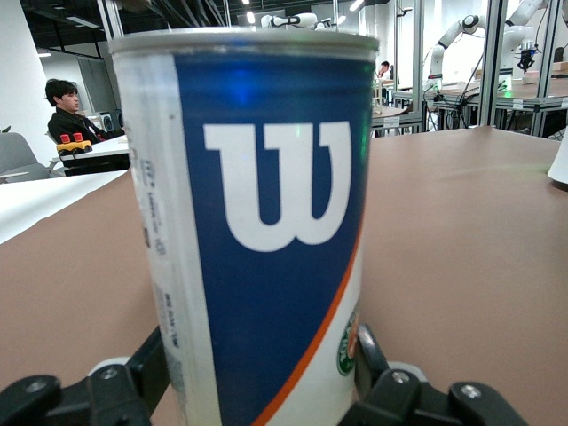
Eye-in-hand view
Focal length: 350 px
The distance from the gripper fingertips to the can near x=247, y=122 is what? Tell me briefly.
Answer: Approximately 0.119 m.
